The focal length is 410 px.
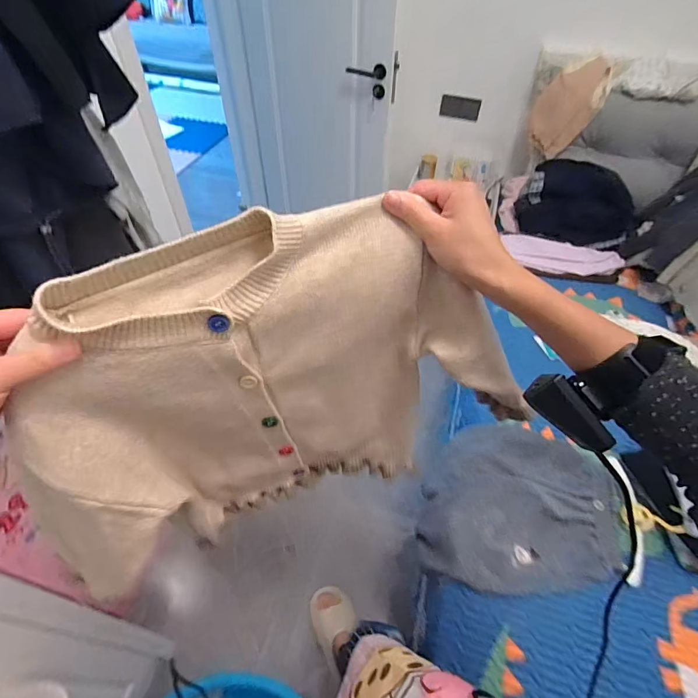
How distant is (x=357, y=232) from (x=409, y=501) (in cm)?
132.8

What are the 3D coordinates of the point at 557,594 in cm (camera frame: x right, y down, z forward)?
(40.1, 47.2, 79.4)

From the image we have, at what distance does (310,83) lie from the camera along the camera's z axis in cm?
164.2

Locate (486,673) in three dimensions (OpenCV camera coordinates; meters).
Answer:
(0.245, 0.579, 0.737)

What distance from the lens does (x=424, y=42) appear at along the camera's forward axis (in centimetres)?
165.5

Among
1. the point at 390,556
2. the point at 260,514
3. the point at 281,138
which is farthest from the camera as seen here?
the point at 281,138

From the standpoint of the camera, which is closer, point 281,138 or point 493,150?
point 493,150

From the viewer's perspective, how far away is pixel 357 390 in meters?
0.451

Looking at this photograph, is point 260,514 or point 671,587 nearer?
point 671,587

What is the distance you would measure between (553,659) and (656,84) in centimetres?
161.4

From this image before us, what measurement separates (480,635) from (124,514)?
2.386 ft

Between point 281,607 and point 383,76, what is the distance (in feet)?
5.804

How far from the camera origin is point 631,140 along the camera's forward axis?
1429mm

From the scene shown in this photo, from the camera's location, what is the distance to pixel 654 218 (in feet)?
4.411

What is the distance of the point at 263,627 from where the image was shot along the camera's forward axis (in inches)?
48.23

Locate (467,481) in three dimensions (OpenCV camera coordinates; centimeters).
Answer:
(27.3, 30.5, 95.2)

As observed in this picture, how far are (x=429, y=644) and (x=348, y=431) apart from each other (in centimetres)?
61.6

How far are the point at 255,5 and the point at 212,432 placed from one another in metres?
1.805

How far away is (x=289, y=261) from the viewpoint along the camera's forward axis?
32.4cm

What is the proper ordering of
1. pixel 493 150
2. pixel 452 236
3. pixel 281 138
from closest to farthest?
1. pixel 452 236
2. pixel 493 150
3. pixel 281 138

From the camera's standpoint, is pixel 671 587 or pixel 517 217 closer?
pixel 671 587

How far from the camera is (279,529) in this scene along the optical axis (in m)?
1.338

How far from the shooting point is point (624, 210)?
1384 mm
